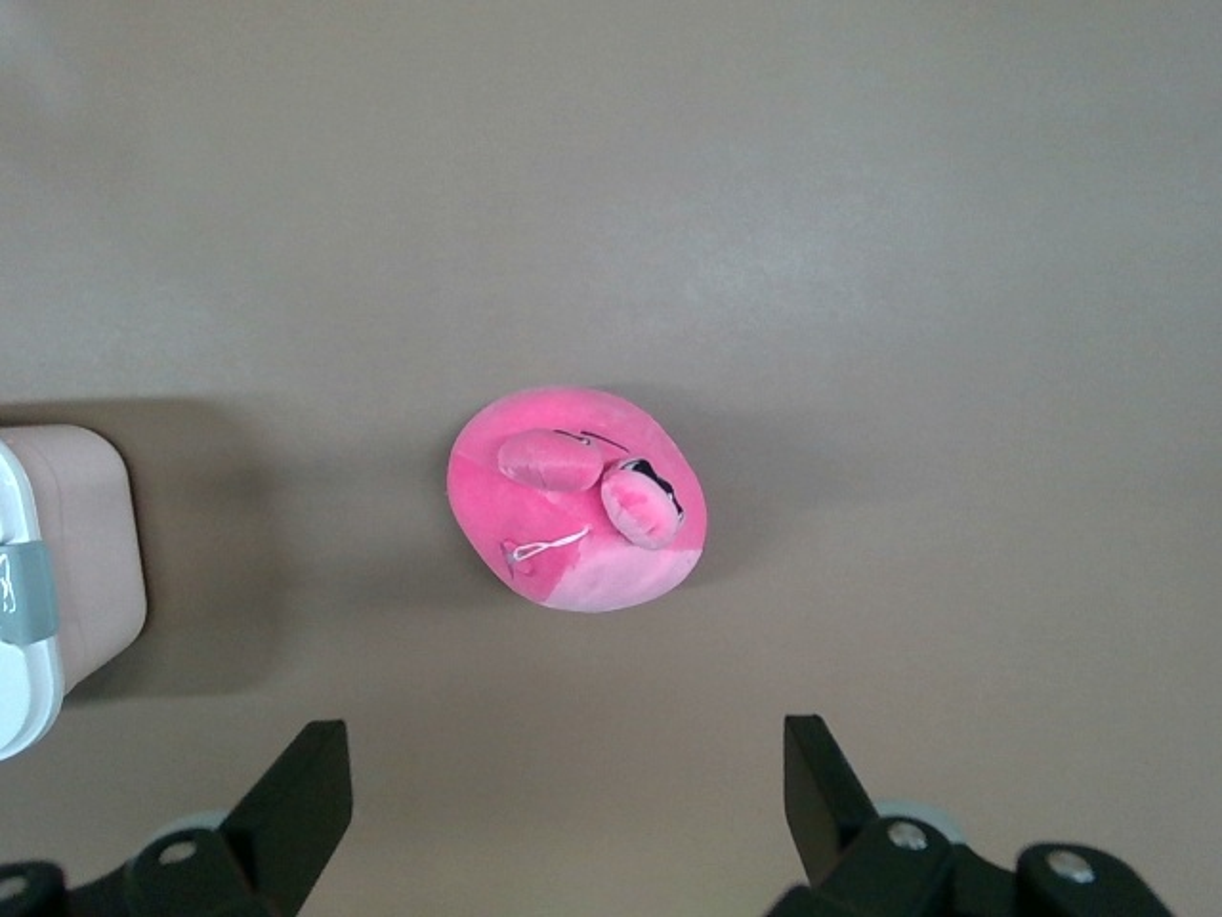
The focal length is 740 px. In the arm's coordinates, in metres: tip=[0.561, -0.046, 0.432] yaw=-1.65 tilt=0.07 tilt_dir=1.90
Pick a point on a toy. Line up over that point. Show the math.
Toy: pixel (575, 495)
Spot straight below the gripper: (619, 503)
Offset right in the picture ~ -0.026 m
Offset up in the picture ~ 0.001 m
Picture right, in the arm's axes = (cos(yaw), sin(yaw)) = (cos(-1.65), sin(-1.65)) = (-0.079, -0.997)
Picture up, in the arm's axes = (-sin(yaw), cos(yaw)) = (0.997, -0.079)
Move = offset right * picture right + offset up * picture up = -0.026 * (-0.079, -0.997) + 0.001 * (0.997, -0.079) = (0.003, 0.026) m
Target = tip + move = (0.561, -0.046) + (0.003, 0.026) = (0.564, -0.020) m
Length of the move = sqrt(0.003**2 + 0.026**2) = 0.026 m
Lined up already (within 0.02 m)? 0.026 >= 0.02, so no
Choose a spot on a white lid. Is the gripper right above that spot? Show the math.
White lid: pixel (31, 669)
Spot straight below the gripper: (619, 503)
Offset right in the picture ~ -0.345 m
Offset up in the picture ~ -0.093 m
Picture right, in the arm's axes = (cos(yaw), sin(yaw)) = (cos(-1.65), sin(-1.65)) = (-0.079, -0.997)
Picture up, in the arm's axes = (-sin(yaw), cos(yaw)) = (0.997, -0.079)
Move = offset right * picture right + offset up * picture up = -0.345 * (-0.079, -0.997) + (-0.093) * (0.997, -0.079) = (-0.065, 0.351) m
Target = tip + move = (0.561, -0.046) + (-0.065, 0.351) = (0.496, 0.305) m
Length of the move = sqrt((-0.065)**2 + 0.351**2) = 0.357 m
Lined up (within 0.02 m)? 0.357 >= 0.02, so no
